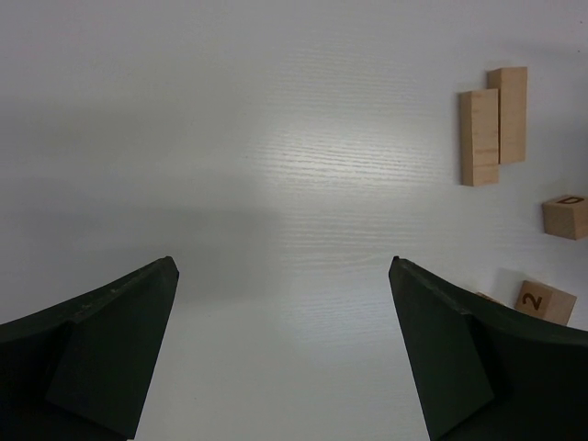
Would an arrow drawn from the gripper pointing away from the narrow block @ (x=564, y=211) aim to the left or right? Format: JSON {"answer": "left"}
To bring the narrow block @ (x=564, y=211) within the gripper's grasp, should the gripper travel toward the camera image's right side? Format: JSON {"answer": "yes"}
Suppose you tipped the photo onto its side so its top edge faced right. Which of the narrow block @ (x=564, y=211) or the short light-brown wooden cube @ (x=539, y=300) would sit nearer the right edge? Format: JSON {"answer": "the narrow block"}
